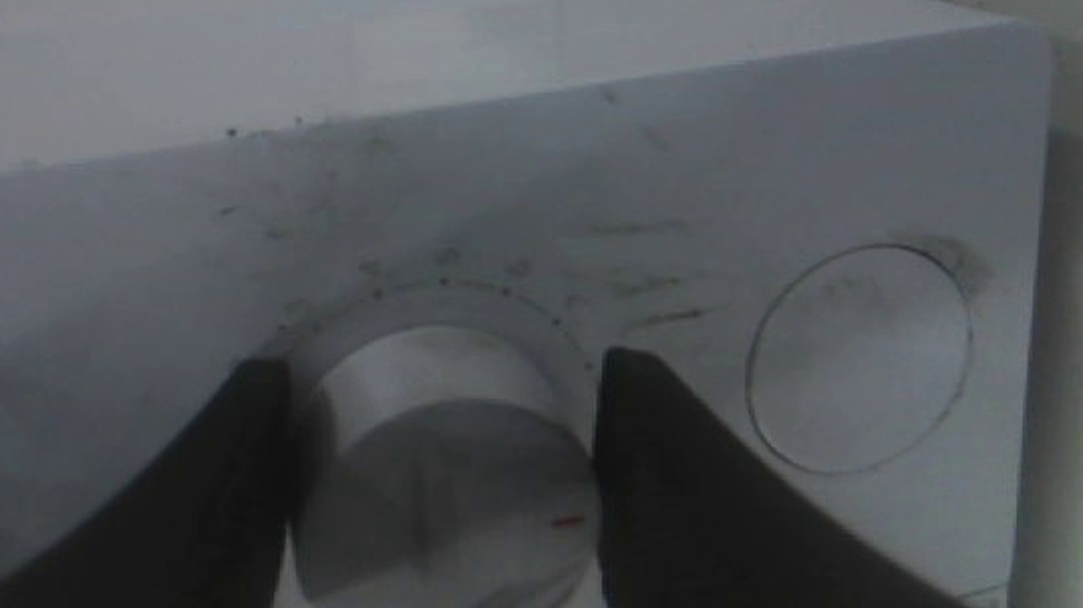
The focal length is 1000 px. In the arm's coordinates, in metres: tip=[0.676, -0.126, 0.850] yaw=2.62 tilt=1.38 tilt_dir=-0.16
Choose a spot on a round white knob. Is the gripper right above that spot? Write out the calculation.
Round white knob: pixel (439, 498)
Going straight down, the gripper lands at: (440, 427)
Gap right in the picture ≈ 0.009 m
Gap up in the picture ≈ 0.000 m
Picture right, in the arm's axes = (cos(yaw), sin(yaw)) = (cos(2.62), sin(2.62)) = (-0.867, 0.498)
Picture up, in the arm's axes = (-sin(yaw), cos(yaw)) = (-0.498, -0.867)
Move = gap right × picture right + gap up × picture up = 0.009 × (-0.867, 0.498) + 0.000 × (-0.498, -0.867) = (-0.008, 0.004) m
New position = tip + move = (0.676, -0.126) + (-0.008, 0.004) = (0.668, -0.122) m
Length of the move = √((-0.008)² + 0.004²) = 0.009 m
Lined up (within 0.02 m)? 0.009 < 0.02, so yes
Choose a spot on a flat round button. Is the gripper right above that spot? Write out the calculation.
Flat round button: pixel (862, 359)
Going straight down, the gripper lands at: (440, 427)
Gap right in the picture ≈ -0.005 m (measured parallel to the ground, though from here the point appears right of the landing spot)
Gap up in the picture ≈ -0.010 m (measured parallel to the ground, though from here the point appears above the landing spot)
Picture right, in the arm's axes = (cos(yaw), sin(yaw)) = (cos(2.62), sin(2.62)) = (-0.867, 0.498)
Picture up, in the arm's axes = (-sin(yaw), cos(yaw)) = (-0.498, -0.867)
Move = gap right × picture right + gap up × picture up = -0.005 × (-0.867, 0.498) + (-0.010) × (-0.498, -0.867) = (0.009, 0.006) m
New position = tip + move = (0.676, -0.126) + (0.009, 0.006) = (0.685, -0.120) m
Length of the move = √(0.009² + 0.006²) = 0.011 m
Lined up (within 0.02 m)? 0.011 < 0.02, so yes
